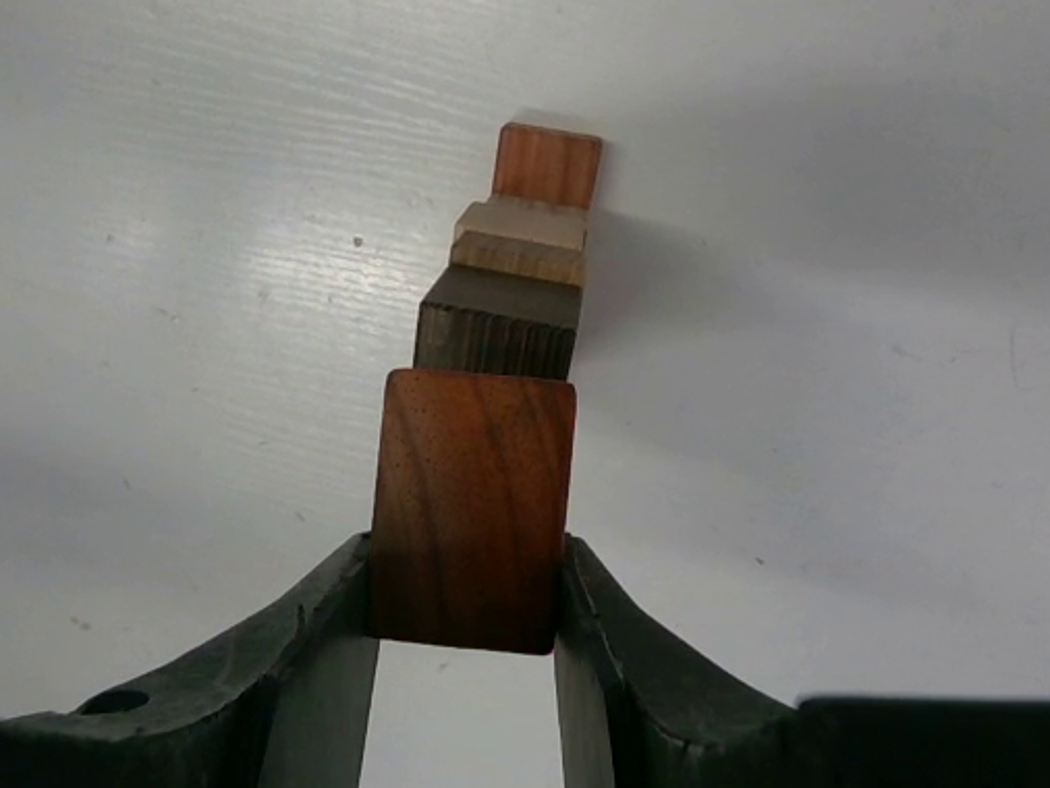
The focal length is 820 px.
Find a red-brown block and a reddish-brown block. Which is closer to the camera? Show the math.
Red-brown block: pixel (550, 166), depth ≈ 23.8 cm
Reddish-brown block: pixel (476, 446), depth ≈ 12.8 cm
Depths: 12.8 < 23.8
Closer to the camera: reddish-brown block
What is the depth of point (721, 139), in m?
0.241
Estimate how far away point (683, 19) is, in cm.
22.8
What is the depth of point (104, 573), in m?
0.348
